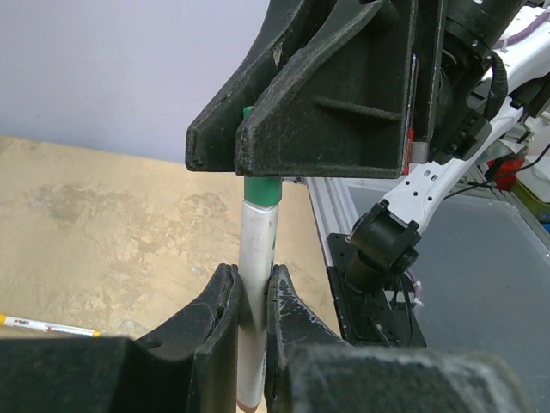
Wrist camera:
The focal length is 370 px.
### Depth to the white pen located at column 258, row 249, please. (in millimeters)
It's roughly 124 millimetres from the lens.

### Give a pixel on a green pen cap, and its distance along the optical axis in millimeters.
column 262, row 188, 114 millimetres

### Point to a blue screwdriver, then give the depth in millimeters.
I can't spot any blue screwdriver.

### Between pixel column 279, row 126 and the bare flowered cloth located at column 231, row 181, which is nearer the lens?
No bare flowered cloth in view, so I can't say.

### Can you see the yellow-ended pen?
yes

